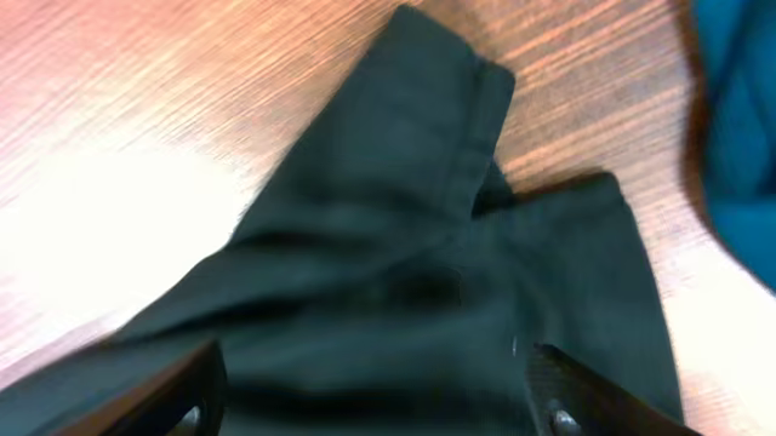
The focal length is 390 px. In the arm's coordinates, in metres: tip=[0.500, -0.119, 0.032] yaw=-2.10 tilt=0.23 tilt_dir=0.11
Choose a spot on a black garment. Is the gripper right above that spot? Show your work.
Black garment: pixel (392, 279)
Going straight down, the gripper lands at: (401, 292)
Gap right in the picture ≈ -0.003 m
Gap up in the picture ≈ 0.004 m
Picture right, in the arm's axes = (cos(yaw), sin(yaw)) = (cos(-2.10), sin(-2.10)) = (-0.505, -0.863)
Picture up, in the arm's axes = (-sin(yaw), cos(yaw)) = (0.863, -0.505)
Move = gap right · picture right + gap up · picture up = -0.003 · (-0.505, -0.863) + 0.004 · (0.863, -0.505) = (0.005, 0.001) m
Goal = tip + move = (0.500, -0.119) + (0.005, 0.001) = (0.505, -0.118) m
Distance to move = √(0.005² + 0.001²) = 0.005 m
Lined up (within 0.02 m)? 0.005 < 0.02, so yes
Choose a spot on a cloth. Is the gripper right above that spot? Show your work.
Cloth: pixel (736, 29)
Going straight down, the gripper lands at: (401, 292)
Gap right in the picture ≈ 0.082 m
Gap up in the picture ≈ 0.078 m
Picture right, in the arm's axes = (cos(yaw), sin(yaw)) = (cos(-2.10), sin(-2.10)) = (-0.505, -0.863)
Picture up, in the arm's axes = (-sin(yaw), cos(yaw)) = (0.863, -0.505)
Move = gap right · picture right + gap up · picture up = 0.082 · (-0.505, -0.863) + 0.078 · (0.863, -0.505) = (0.026, -0.110) m
Goal = tip + move = (0.500, -0.119) + (0.026, -0.110) = (0.526, -0.229) m
Distance to move = √(0.026² + (-0.110)²) = 0.113 m
Lined up (within 0.02 m)? 0.113 ≥ 0.02, so no
